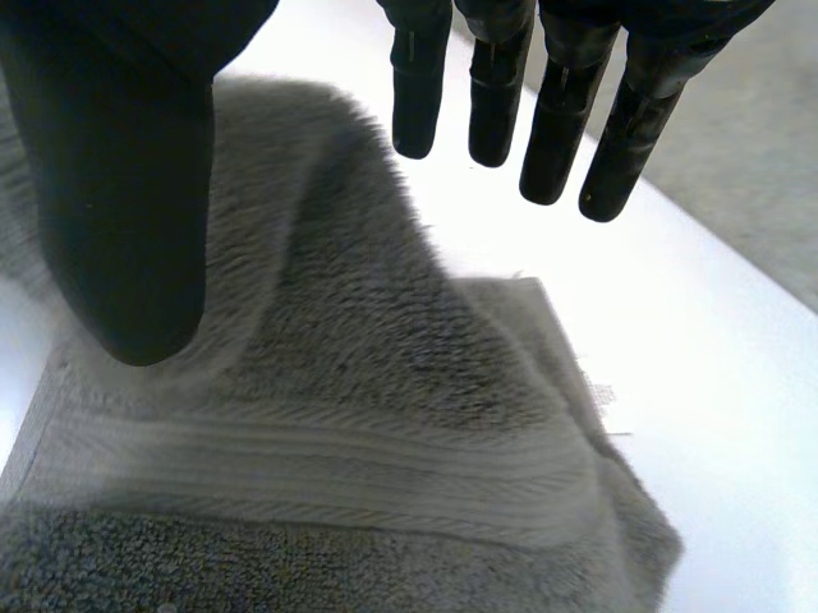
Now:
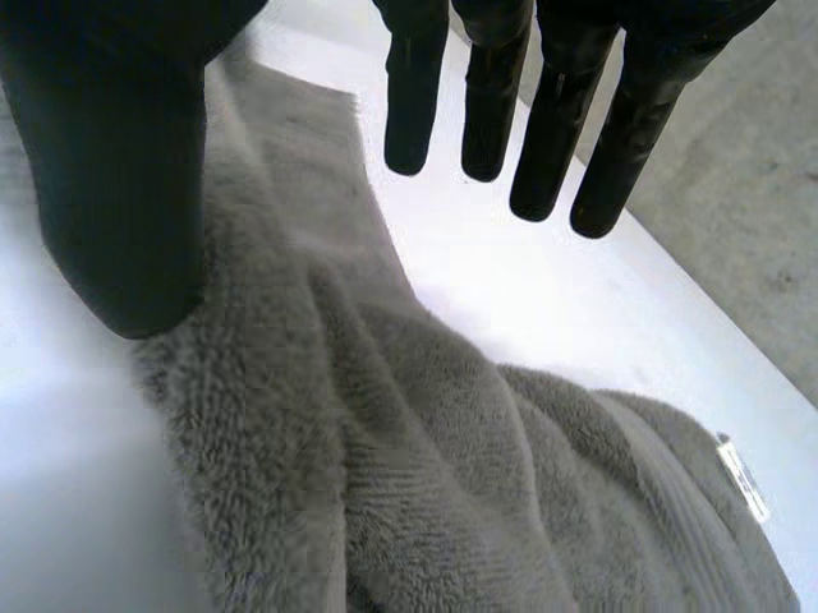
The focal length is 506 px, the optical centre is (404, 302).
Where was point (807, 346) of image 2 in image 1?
[677, 156]
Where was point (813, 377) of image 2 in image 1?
[688, 187]
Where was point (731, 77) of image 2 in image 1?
out of view
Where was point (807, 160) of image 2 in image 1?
out of view
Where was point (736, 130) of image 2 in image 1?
out of view
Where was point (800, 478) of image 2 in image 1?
[677, 294]
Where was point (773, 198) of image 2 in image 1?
out of view
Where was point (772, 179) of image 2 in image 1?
out of view
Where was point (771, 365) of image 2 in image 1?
[646, 186]
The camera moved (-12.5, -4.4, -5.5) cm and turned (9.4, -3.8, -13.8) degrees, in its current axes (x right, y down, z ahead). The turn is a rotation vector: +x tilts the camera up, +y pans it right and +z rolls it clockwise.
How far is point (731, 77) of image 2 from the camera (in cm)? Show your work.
Same point in image 1: out of view, so can't triangulate
Depth by eye ≈ 60.4 cm
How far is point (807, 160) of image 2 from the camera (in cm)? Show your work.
Same point in image 1: out of view, so can't triangulate
Depth by eye ≈ 56.8 cm
